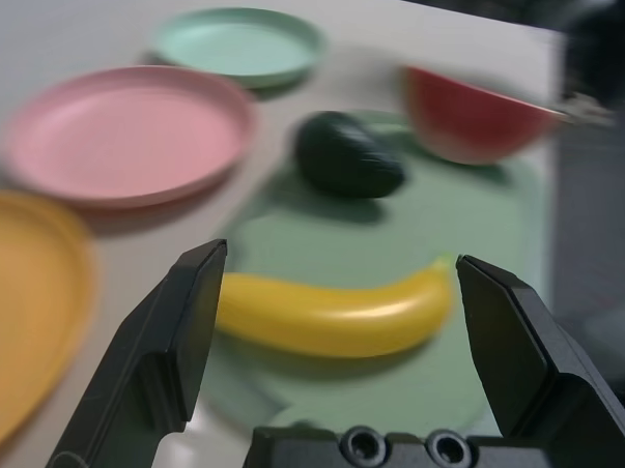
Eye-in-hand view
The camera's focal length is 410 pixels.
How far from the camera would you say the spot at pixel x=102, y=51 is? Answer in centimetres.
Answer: 46.4cm.
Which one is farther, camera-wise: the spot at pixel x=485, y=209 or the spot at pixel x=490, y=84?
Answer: The spot at pixel x=490, y=84.
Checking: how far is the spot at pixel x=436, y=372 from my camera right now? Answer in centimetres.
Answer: 22.5cm.
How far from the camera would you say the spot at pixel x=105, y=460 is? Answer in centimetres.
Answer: 6.2cm.
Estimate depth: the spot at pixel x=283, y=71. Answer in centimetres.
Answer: 42.9cm.
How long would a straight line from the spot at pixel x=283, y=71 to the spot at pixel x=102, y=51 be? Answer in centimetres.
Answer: 21.7cm.
